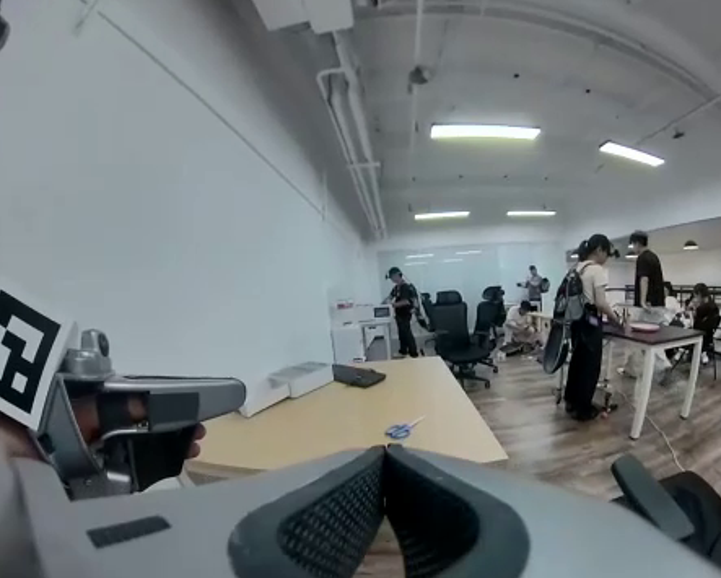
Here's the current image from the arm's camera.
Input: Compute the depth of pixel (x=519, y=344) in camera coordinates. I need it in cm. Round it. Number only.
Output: 354
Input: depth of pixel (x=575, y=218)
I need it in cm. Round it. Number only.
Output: 438
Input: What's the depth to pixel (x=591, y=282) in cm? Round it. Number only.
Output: 133
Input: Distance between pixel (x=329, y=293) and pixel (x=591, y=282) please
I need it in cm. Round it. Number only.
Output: 239
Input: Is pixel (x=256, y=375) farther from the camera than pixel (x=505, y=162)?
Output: nope
